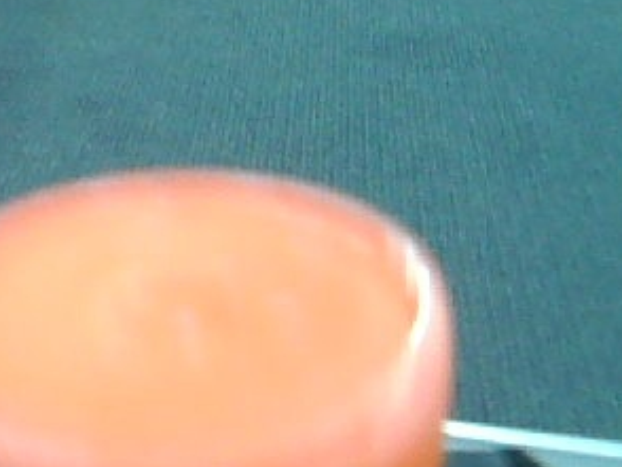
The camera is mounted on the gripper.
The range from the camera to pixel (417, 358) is 8.0 cm.
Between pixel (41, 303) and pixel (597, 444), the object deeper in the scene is pixel (597, 444).
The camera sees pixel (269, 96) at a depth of 33.4 cm.
